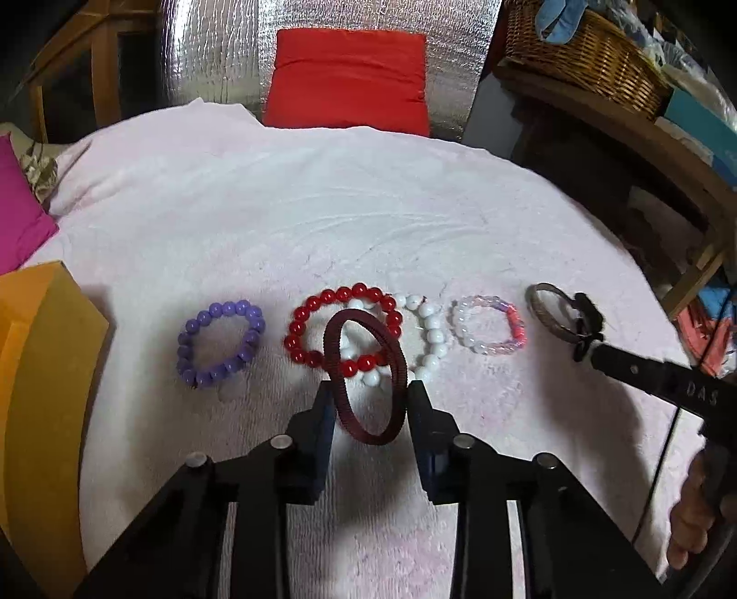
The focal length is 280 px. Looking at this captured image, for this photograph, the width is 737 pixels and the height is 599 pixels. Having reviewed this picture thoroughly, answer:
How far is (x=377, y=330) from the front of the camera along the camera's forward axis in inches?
5.00

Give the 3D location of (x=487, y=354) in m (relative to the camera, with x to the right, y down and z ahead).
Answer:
(0.074, 0.023, 0.163)

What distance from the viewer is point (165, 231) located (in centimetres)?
20.2

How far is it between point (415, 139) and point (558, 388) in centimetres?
48.0

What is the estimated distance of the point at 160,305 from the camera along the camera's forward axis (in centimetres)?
15.5

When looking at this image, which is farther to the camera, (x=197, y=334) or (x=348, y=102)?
(x=348, y=102)

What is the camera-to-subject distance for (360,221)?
229 mm

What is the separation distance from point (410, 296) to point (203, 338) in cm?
13.0

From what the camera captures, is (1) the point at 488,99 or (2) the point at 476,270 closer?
(2) the point at 476,270

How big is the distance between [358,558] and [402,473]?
0.046 metres

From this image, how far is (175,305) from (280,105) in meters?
0.579

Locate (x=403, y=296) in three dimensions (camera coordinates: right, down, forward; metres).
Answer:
(0.022, -0.013, 0.180)

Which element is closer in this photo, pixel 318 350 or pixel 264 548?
pixel 264 548

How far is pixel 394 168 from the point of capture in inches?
12.68

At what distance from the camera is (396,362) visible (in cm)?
12.4

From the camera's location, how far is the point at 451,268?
0.681ft

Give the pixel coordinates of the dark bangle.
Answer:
[365, 377]

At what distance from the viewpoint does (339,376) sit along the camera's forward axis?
117 millimetres
